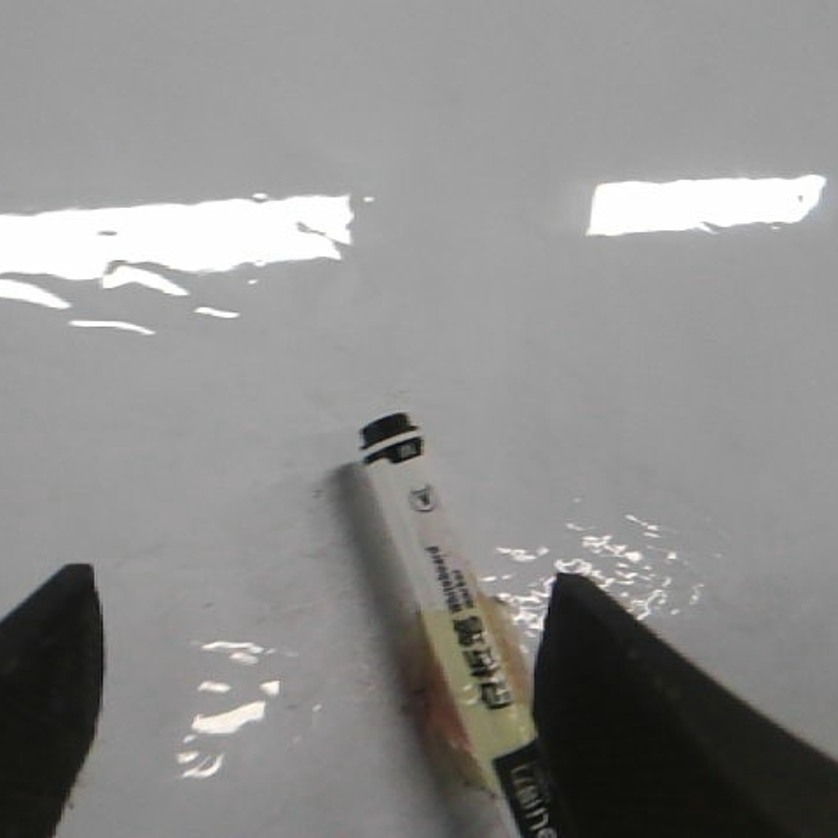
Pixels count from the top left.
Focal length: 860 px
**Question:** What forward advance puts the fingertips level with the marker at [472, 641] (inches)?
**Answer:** 2.6 in ahead.

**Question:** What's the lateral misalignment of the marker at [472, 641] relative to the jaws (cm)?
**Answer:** 3.4 cm right, more or less.

